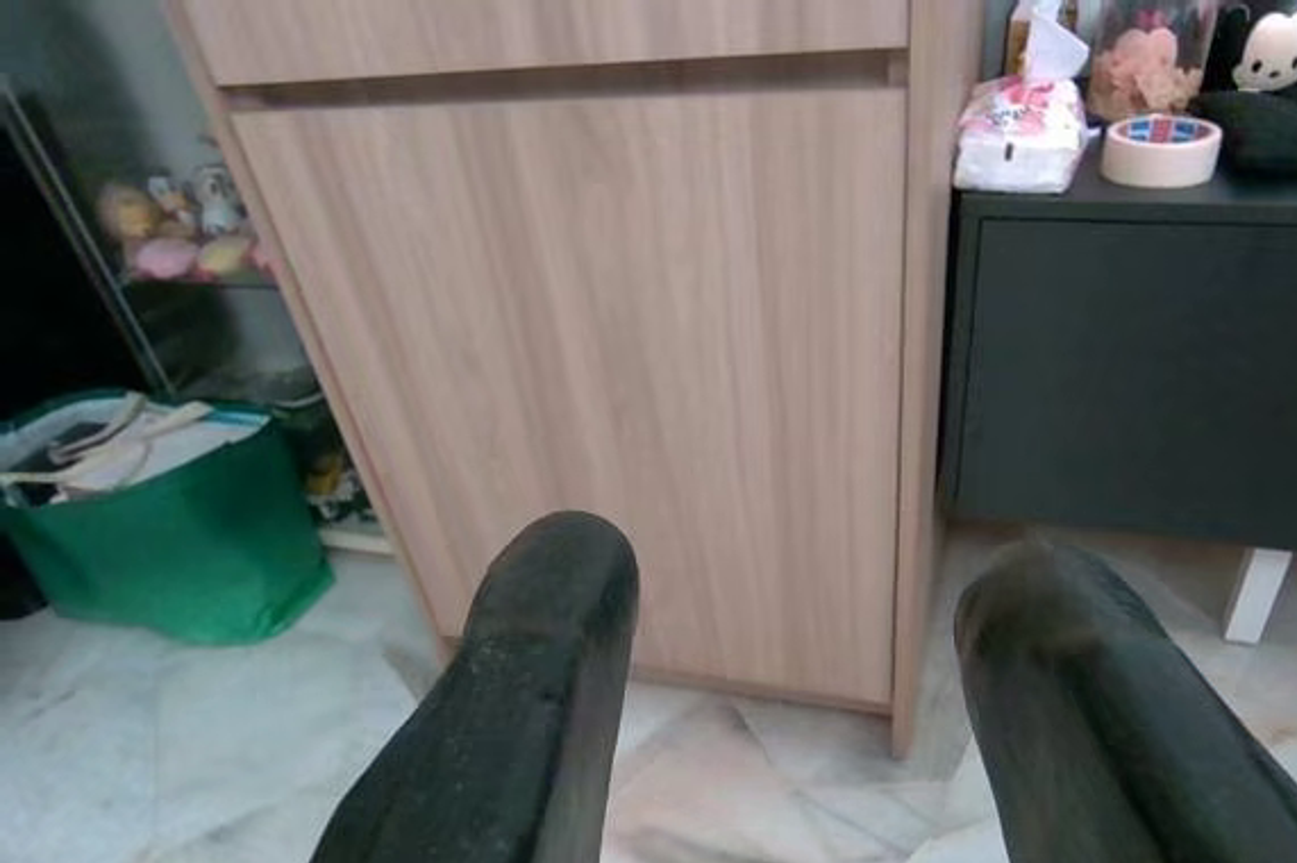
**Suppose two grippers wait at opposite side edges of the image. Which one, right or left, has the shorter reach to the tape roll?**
Right.

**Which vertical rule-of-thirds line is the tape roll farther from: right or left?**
Left.

